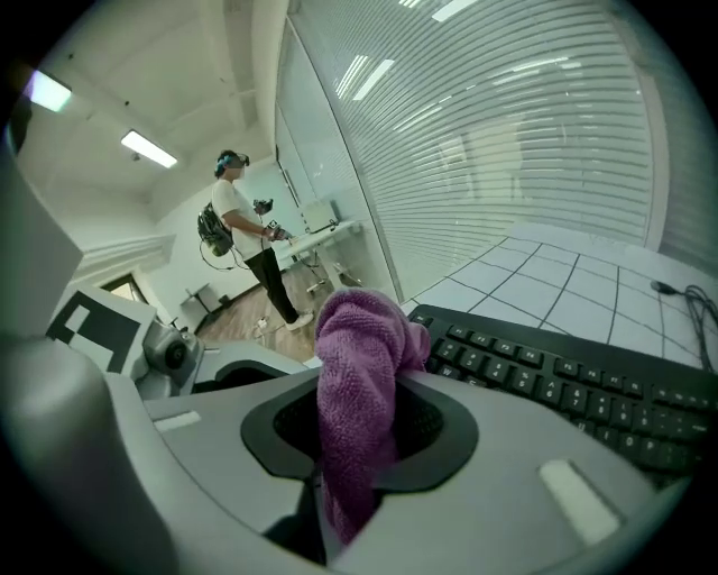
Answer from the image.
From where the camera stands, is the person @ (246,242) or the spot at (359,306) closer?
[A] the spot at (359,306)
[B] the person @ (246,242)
A
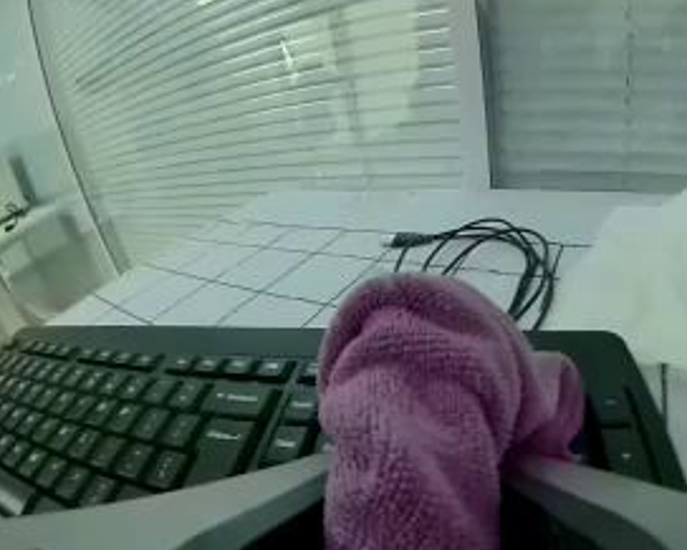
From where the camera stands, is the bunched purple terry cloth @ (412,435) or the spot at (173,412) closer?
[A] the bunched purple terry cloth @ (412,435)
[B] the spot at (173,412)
A
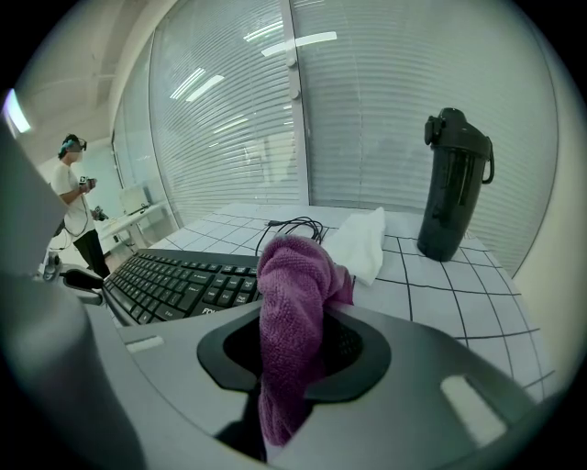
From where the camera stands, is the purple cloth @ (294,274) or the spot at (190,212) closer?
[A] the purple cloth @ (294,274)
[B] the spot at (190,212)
A
